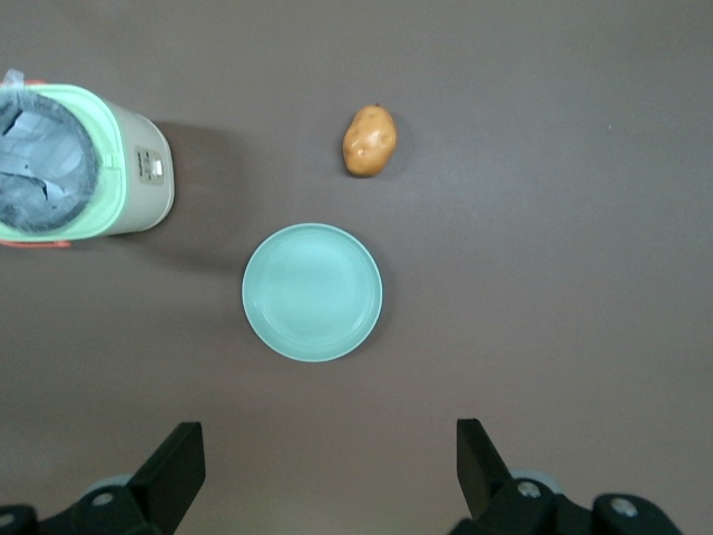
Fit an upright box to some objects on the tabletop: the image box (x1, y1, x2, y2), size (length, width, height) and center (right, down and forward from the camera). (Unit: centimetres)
turquoise plate: [242, 223, 382, 362]; [19.4, 19.4, 1.8]; [-6.3, 3.6, 62.2] cm

